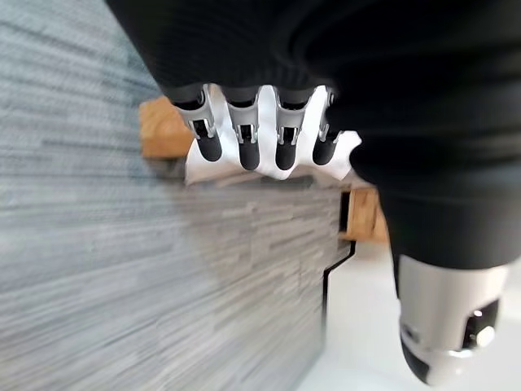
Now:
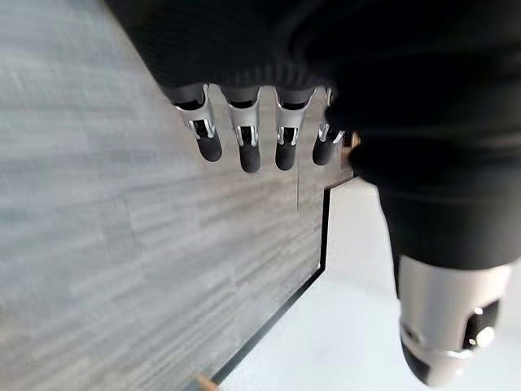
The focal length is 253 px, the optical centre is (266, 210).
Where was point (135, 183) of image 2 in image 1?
[164, 308]
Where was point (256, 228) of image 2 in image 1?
[261, 323]
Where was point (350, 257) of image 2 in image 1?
[347, 339]
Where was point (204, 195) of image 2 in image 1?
[219, 304]
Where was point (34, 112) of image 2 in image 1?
[96, 271]
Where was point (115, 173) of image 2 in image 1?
[150, 304]
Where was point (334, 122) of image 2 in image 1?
on the gripper
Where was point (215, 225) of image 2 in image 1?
[226, 328]
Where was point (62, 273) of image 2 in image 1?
out of view
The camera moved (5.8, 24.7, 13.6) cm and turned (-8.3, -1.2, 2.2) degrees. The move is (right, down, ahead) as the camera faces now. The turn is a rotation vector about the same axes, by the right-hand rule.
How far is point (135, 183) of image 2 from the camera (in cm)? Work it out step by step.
In image 1: (164, 308)
Lens distortion: small
With the camera's turn undone = (164, 308) rotated by (8.3, 1.2, -2.2) degrees = (177, 271)
Disparity in y = 271 - 183 = 88 px
Pixels from centre = 271 - 210 = 61 px
Depth = (focal length · move down - pixels from centre · move ahead) / disparity = (253 · 24.7 - 61 · 13.6) / 88 = (6249.1 - 829.6) / 88 = 5419.5 / 88 = 61.6 cm
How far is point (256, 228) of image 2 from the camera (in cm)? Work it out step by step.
In image 1: (261, 323)
Lens distortion: small
With the camera's turn undone = (261, 323) rotated by (8.3, 1.2, -2.2) degrees = (270, 281)
Disparity in y = 281 - 228 = 53 px
Pixels from centre = 281 - 210 = 71 px
Depth = (focal length · move down - pixels from centre · move ahead) / disparity = (253 · 24.7 - 71 · 13.6) / 53 = (6249.1 - 965.6) / 53 = 5283.5 / 53 = 99.7 cm
